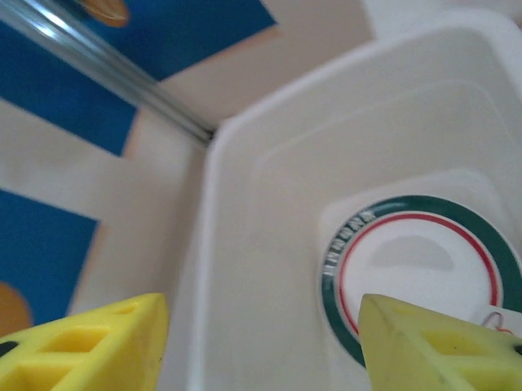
Moving forward 90 mm along where it's aimed, does the hand stay short of the plate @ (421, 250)? Write 1 for yes and 0 for no.

1

How far do I shift left or right to line up with the plate, in mm? Use signs: + is right.

152

